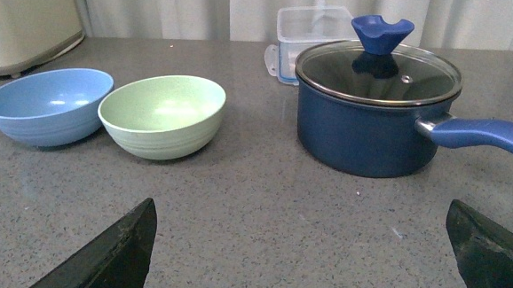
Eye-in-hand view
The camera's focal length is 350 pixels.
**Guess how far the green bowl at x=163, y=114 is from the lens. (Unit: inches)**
approximately 17.2 in

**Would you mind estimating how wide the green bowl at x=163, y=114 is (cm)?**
approximately 12.3 cm

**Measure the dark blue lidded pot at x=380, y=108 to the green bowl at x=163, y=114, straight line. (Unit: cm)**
approximately 26.0 cm

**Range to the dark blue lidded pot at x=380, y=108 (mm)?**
approximately 306 mm

